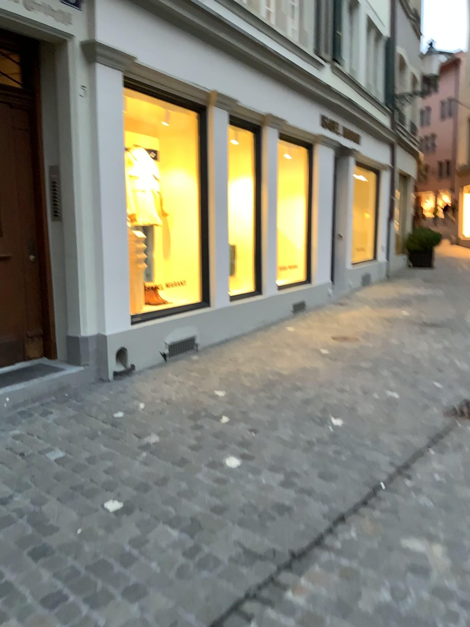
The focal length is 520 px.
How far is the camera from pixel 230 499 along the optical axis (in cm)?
258

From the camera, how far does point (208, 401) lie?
3.94m

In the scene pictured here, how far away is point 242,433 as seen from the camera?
3375mm

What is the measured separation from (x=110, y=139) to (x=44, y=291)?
56.1 inches

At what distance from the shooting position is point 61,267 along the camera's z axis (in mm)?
4461

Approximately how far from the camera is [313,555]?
217 centimetres

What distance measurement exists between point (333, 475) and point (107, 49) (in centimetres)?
365

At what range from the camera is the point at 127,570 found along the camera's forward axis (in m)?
2.06

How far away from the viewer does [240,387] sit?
168 inches

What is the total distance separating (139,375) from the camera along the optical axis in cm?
462

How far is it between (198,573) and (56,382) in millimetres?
2445

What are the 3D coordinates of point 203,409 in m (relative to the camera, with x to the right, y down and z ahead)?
(-0.23, 0.75, 3.79)

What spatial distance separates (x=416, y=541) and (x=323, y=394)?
1929mm

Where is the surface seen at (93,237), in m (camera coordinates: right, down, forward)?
(-1.18, -0.58, 4.34)

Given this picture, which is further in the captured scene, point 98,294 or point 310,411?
point 98,294

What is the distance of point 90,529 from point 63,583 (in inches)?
13.5

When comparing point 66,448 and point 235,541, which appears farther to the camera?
point 66,448

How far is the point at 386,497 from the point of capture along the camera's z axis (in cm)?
261

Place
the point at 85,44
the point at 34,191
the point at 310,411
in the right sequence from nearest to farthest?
the point at 310,411 < the point at 85,44 < the point at 34,191

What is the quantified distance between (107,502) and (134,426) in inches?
37.0

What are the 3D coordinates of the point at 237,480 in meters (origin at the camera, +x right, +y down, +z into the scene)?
(0.02, 0.93, 2.78)

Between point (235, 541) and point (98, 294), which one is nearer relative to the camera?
point (235, 541)

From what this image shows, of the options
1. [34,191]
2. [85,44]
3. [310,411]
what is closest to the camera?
[310,411]
